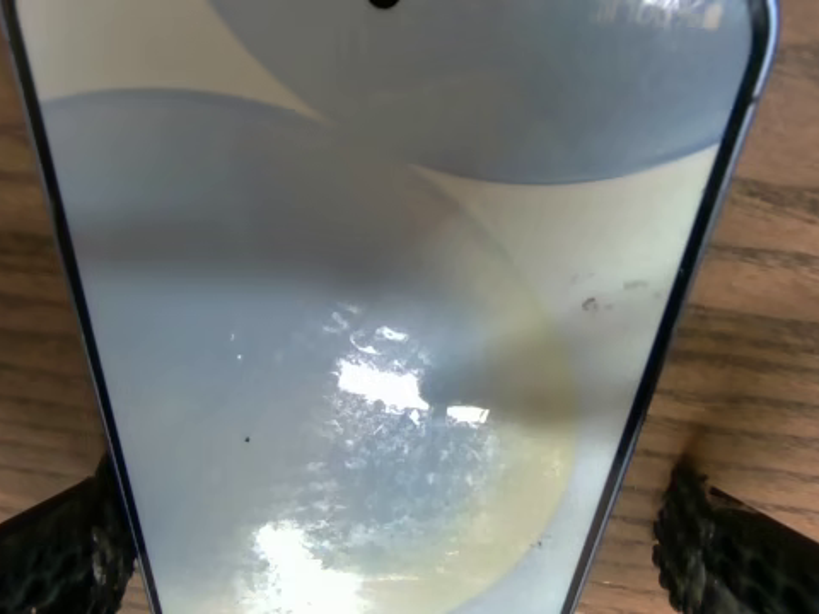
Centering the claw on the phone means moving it 0.1 cm to the left and 5.6 cm up.
